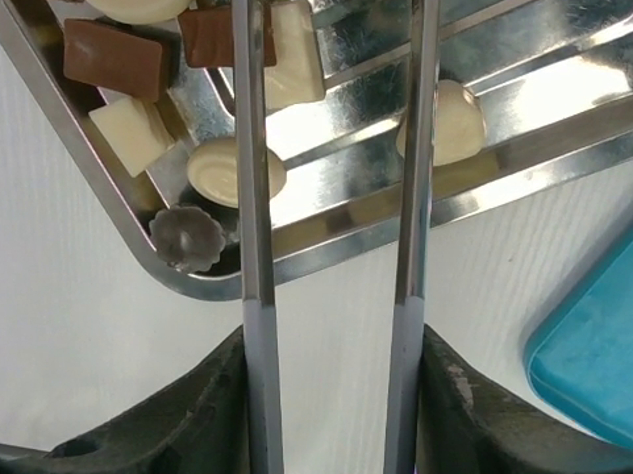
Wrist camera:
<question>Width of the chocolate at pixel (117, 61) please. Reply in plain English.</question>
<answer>It measures about 0.02 m.</answer>
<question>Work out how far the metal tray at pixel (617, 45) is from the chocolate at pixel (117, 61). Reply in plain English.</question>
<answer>approx 0.18 m</answer>
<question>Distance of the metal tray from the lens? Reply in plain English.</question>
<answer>Roughly 0.20 m.</answer>
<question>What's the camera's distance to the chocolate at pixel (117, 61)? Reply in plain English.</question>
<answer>Its depth is about 0.20 m.</answer>
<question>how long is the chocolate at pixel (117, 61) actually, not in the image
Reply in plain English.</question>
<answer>It comes to about 0.04 m.</answer>
